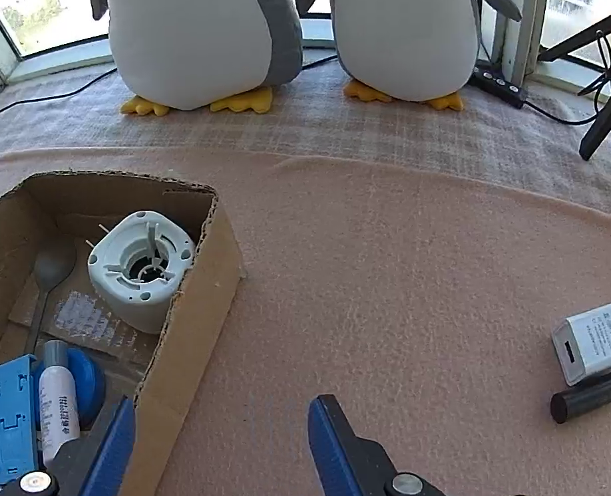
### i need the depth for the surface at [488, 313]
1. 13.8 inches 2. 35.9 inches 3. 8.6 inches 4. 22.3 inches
3. 8.6 inches

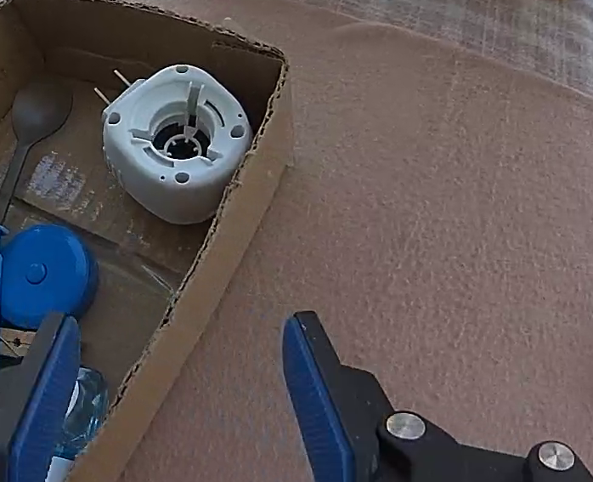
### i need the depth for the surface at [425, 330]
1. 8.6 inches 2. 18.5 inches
1. 8.6 inches

